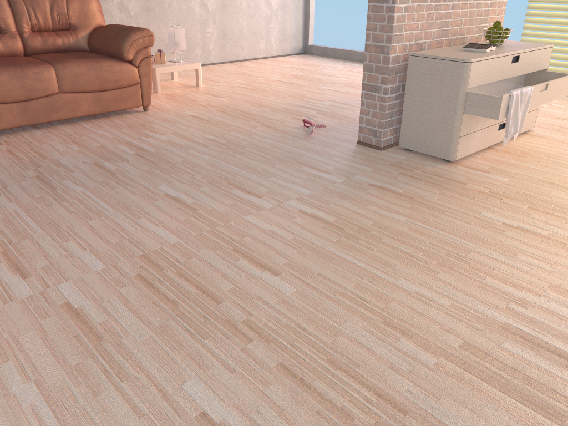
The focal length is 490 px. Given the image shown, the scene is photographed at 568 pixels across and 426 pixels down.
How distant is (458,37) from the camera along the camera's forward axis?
342cm

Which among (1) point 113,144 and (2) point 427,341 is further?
(1) point 113,144

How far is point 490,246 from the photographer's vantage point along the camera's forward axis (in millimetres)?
2069

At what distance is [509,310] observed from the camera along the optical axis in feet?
5.45

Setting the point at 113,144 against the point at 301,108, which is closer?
the point at 113,144

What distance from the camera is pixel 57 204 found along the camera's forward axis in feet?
7.92

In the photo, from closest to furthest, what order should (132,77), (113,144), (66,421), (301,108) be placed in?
1. (66,421)
2. (113,144)
3. (132,77)
4. (301,108)

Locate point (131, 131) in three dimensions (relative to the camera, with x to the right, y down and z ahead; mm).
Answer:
(-1105, -590, 3570)

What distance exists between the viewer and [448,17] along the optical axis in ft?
10.7

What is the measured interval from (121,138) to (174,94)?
58.1 inches

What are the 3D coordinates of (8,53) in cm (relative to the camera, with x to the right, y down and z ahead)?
(-212, -123, 378)

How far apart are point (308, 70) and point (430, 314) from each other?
16.0ft

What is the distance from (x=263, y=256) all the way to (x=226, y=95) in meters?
3.09

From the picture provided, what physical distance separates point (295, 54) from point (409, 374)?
6.55 m

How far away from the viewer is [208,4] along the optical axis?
608 cm

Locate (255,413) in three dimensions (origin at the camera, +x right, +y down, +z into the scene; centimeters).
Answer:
(-7, 51, 126)

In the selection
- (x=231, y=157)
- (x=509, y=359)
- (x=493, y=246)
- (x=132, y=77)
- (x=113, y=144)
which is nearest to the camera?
(x=509, y=359)

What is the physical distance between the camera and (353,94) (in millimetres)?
4823

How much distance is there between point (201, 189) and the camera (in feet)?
8.51

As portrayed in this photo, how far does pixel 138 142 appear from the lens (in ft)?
11.0

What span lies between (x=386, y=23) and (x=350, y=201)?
1.19 m

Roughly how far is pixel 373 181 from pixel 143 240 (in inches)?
51.0
